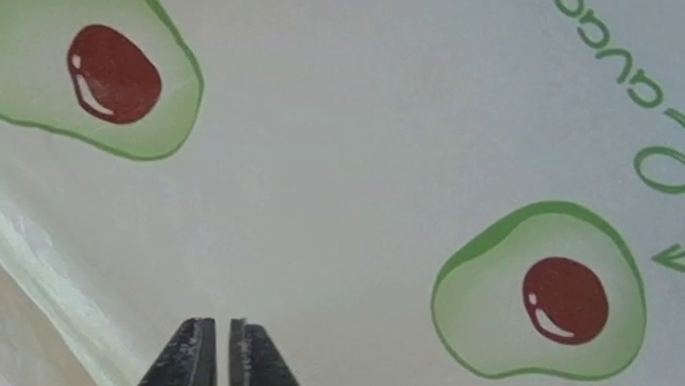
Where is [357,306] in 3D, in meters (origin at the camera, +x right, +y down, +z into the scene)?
(0.003, 0.027, 0.202)

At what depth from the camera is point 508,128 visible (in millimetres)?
227

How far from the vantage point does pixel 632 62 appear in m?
0.241

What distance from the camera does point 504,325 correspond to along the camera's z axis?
0.211 metres

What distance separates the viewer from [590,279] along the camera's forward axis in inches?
8.64

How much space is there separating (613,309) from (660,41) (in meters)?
0.076

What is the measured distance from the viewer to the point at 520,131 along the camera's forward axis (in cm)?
22.8

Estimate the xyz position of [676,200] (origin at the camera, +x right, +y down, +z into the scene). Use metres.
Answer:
(0.084, 0.002, 0.230)

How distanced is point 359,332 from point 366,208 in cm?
3.0

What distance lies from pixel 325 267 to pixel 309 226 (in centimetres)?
1.0

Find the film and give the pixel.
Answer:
(380, 24)

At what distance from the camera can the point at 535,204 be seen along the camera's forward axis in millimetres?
223

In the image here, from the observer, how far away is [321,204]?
205mm

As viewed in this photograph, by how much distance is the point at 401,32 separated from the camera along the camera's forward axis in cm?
22.7

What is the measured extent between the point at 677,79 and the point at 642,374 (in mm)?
80
